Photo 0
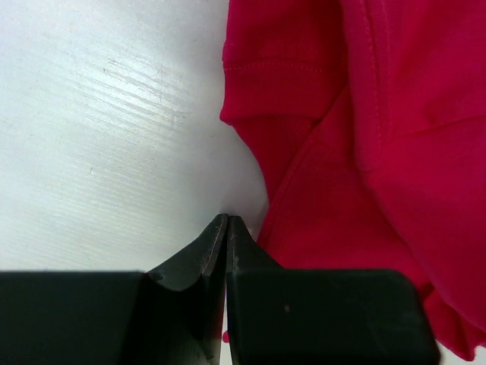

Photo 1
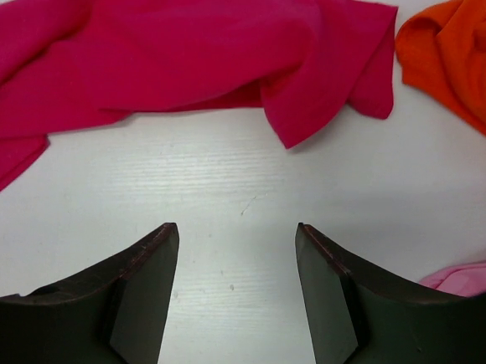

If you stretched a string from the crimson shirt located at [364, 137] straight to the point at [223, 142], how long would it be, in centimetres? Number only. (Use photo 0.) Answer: 6
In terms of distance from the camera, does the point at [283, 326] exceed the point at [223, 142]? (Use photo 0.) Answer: no
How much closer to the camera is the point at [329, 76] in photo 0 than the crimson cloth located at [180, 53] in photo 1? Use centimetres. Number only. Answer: 17
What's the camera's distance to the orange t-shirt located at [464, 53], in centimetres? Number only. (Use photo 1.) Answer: 26
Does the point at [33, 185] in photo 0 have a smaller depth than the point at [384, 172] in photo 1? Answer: yes
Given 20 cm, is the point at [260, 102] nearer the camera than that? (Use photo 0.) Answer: yes
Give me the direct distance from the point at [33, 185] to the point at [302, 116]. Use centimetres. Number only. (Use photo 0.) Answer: 13
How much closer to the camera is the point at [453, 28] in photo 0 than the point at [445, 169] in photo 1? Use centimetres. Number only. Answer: 18
